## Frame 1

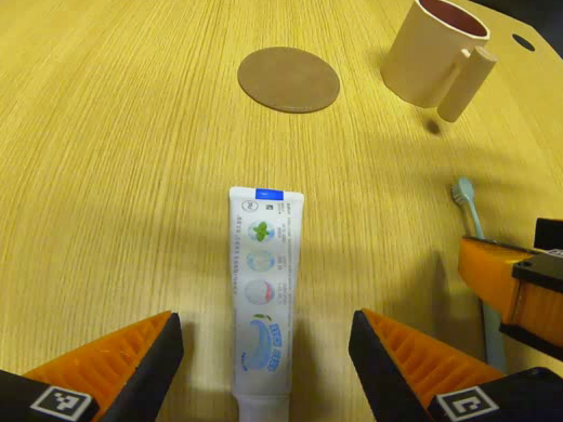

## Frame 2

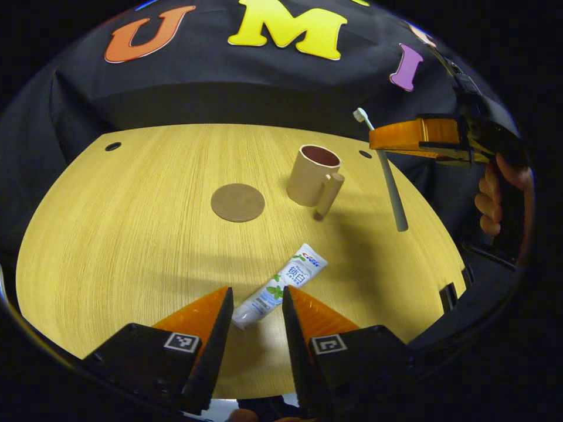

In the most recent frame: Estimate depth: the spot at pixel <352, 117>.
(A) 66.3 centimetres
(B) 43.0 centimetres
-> (A) 66.3 centimetres
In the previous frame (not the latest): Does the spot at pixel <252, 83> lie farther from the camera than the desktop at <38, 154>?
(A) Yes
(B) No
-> (A) Yes
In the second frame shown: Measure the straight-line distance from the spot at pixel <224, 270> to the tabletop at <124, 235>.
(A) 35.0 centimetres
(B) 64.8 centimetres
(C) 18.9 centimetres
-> (C) 18.9 centimetres
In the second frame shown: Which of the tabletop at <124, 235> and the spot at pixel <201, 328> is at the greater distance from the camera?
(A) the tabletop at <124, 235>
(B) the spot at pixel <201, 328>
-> (A) the tabletop at <124, 235>
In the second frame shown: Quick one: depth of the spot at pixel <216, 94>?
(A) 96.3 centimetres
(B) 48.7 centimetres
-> (B) 48.7 centimetres
